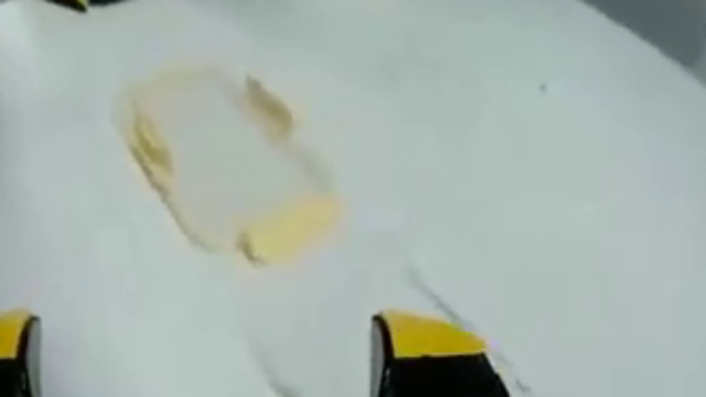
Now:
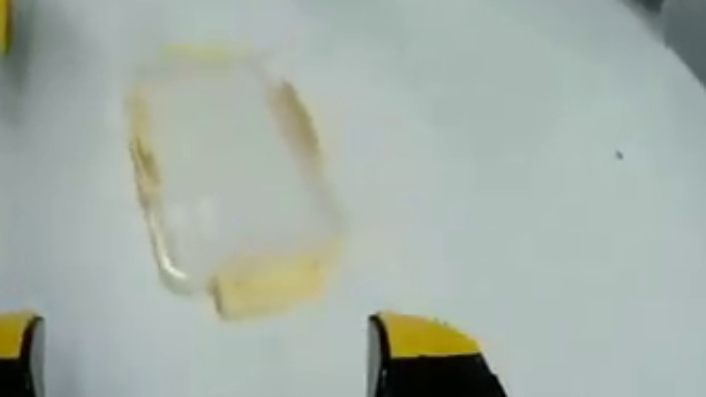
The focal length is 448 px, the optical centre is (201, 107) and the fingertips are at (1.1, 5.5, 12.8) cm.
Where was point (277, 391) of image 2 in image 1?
[311, 315]
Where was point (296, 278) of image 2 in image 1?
[308, 226]
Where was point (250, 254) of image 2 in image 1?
[260, 216]
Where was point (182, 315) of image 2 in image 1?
[216, 268]
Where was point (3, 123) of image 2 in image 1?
[9, 150]
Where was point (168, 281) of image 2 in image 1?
[198, 244]
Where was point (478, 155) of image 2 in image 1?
[426, 112]
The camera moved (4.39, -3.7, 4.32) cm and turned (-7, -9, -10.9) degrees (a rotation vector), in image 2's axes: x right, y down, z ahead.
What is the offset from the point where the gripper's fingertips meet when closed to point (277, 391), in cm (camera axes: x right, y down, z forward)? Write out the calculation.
Match in image 1: (311, 315)
Lens distortion: too large to triangulate
Estimated depth ~ 17.7 cm
Right of the camera ~ 3.6 cm
Down from the camera ~ 13.3 cm
From the fingertips = (right, down, depth) - fingertips = (3.6, 13.3, 17.7) - (1.1, 5.5, 12.8) = (2.5, 7.8, 4.9) cm
Between the fingers? no
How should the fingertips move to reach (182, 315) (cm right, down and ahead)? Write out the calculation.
Match in image 1: (216, 268)
Lens distortion: too large to triangulate
Estimated depth ~ 20.5 cm
Right of the camera ~ -0.9 cm
Down from the camera ~ 10.3 cm
From the fingertips = (right, down, depth) - fingertips = (-0.9, 10.3, 20.5) - (1.1, 5.5, 12.8) = (-2.0, 4.8, 7.7) cm
Between the fingers? no
